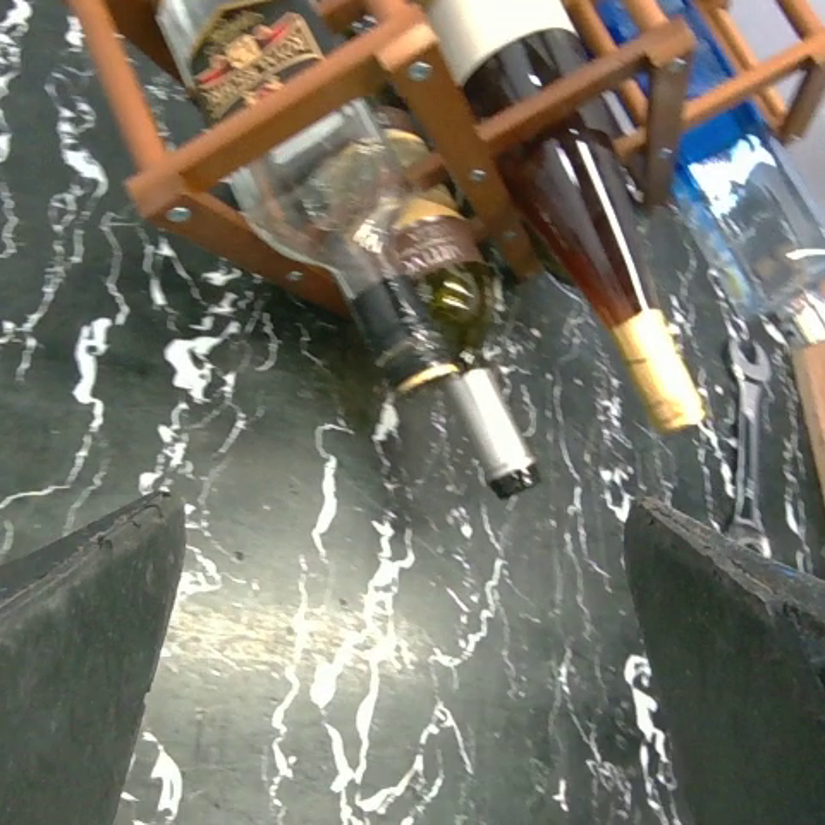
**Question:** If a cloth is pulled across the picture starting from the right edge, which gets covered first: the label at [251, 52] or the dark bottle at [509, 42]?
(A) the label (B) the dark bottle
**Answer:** B

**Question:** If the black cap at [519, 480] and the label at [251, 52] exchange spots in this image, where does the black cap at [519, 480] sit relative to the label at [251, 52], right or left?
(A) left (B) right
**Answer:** A

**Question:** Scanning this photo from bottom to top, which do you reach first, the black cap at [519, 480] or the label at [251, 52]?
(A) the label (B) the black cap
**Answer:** B

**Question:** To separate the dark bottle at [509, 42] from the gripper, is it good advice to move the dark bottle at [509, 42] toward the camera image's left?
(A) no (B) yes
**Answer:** A

